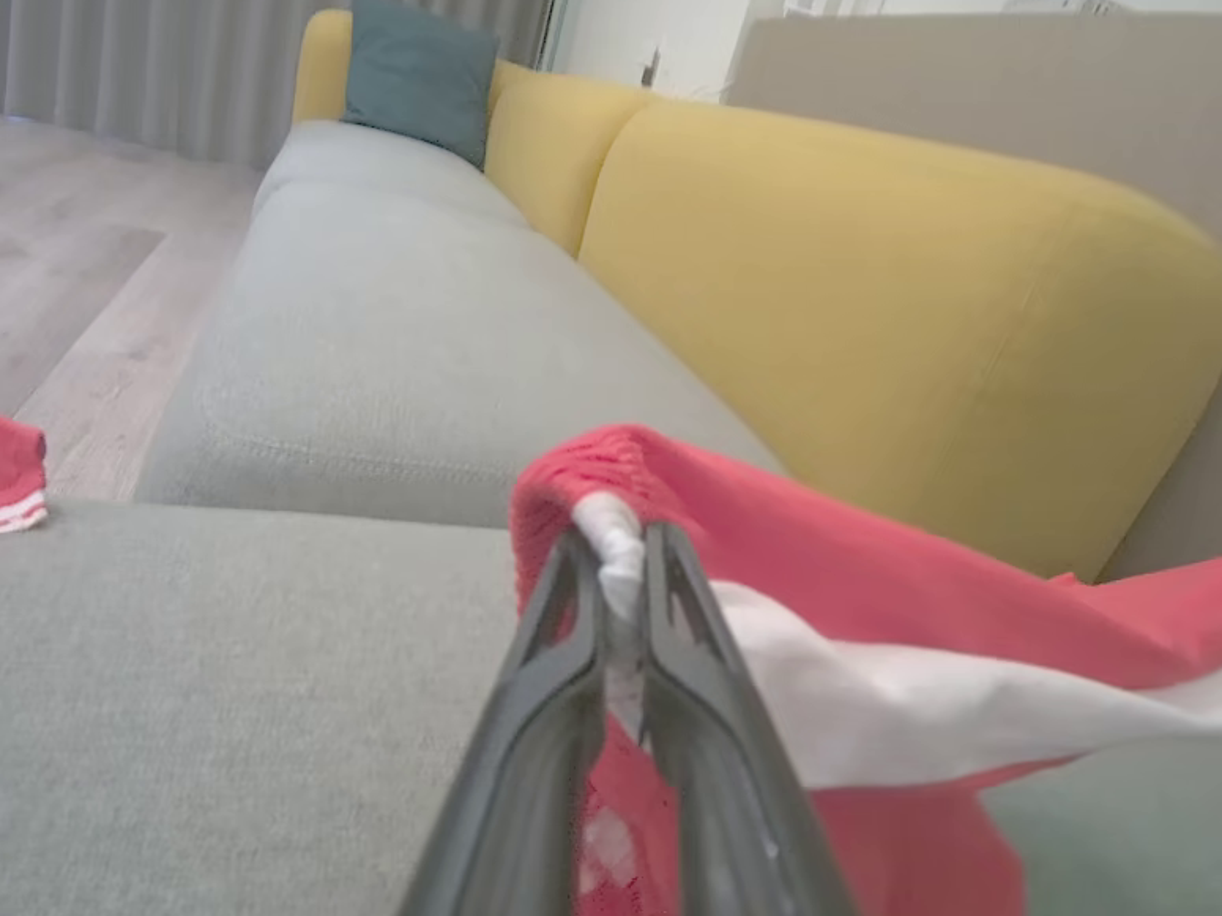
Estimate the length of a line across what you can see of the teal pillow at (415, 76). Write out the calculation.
Physical size ~ 43.0 cm
Opposite edges: (352, 54), (486, 101)
Size in the image = sqrt((486 - 352)**2 + (101 - 54)**2) = 142 px
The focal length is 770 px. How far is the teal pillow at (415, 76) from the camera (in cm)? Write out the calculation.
Depth = focal length * physical size / size in the image = 770 * 43.0 / 142 = 233.2 cm
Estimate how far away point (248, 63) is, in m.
3.07
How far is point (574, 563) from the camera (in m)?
0.10
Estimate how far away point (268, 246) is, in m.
0.94
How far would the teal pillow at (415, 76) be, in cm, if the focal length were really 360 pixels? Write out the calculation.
Depth = focal length * physical size / size in the image = 360 * 43.0 / 142 = 109.0 cm
